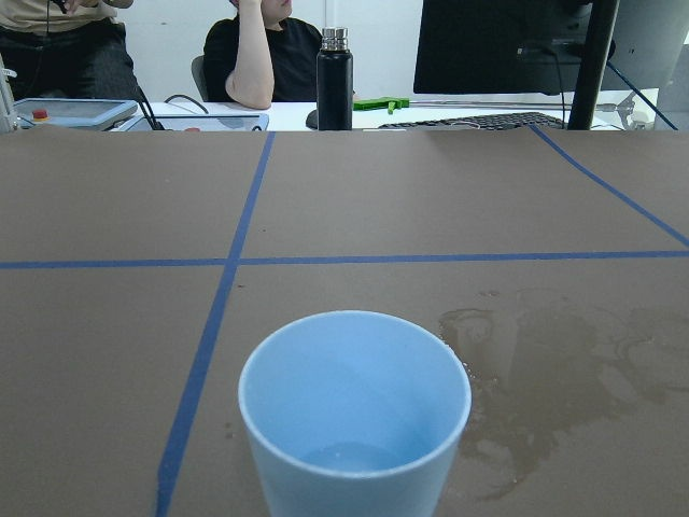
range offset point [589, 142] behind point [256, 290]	13.6 inches
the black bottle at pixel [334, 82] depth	37.1 inches
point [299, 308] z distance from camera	13.7 inches
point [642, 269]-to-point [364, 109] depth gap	35.9 inches
